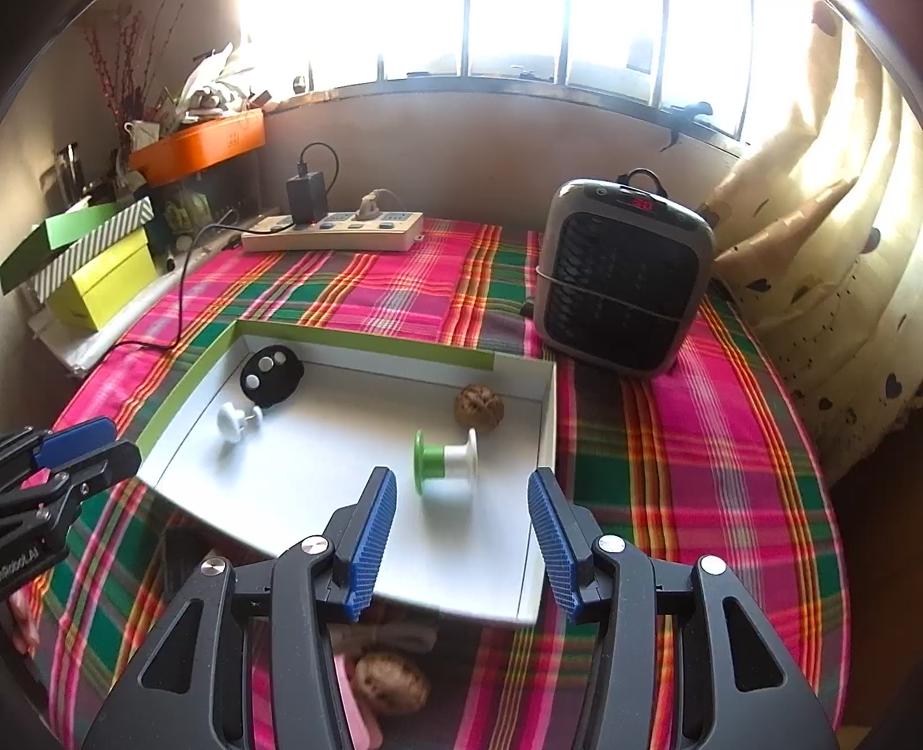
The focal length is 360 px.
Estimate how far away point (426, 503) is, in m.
0.18
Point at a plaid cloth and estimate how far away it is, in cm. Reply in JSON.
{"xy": [690, 462], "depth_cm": 19.7}
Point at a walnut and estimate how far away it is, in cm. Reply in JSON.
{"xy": [479, 407], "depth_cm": 19.5}
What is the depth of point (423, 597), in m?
0.14
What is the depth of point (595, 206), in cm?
18.2
